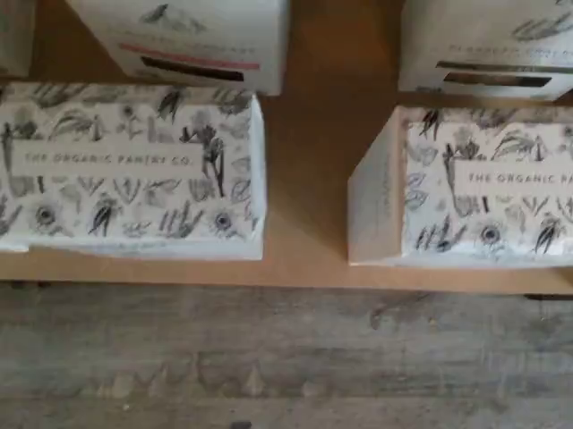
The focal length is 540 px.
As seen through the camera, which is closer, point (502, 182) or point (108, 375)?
point (502, 182)

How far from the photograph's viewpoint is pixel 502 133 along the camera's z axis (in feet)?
0.730

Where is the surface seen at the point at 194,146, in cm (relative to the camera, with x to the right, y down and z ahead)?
(-4.0, -3.2, 21.9)

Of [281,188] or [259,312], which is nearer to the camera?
[281,188]

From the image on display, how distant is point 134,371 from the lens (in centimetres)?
45.6

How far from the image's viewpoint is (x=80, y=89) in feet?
0.737

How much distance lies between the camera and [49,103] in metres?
0.221

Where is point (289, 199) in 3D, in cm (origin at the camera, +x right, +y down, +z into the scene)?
(-0.4, -1.9, 40.8)

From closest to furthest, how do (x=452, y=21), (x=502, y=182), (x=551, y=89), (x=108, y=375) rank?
(x=502, y=182) → (x=452, y=21) → (x=551, y=89) → (x=108, y=375)

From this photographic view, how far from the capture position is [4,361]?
1.485 ft

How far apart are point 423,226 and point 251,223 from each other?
0.230 ft

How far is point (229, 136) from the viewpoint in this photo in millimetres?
219

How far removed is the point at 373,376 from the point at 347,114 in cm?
22.2

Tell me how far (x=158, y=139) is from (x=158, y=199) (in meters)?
0.024

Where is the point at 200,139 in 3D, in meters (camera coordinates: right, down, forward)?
(-0.038, -0.034, 0.219)

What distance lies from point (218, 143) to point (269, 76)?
17.1 centimetres

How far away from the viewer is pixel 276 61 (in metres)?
0.347

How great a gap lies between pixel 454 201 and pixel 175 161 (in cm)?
11.5

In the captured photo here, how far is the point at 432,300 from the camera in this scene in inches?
18.68

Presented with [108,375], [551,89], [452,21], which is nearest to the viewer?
[452,21]

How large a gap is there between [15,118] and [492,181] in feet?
0.641

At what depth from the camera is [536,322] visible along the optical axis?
47.6cm

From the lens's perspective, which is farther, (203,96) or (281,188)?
(281,188)
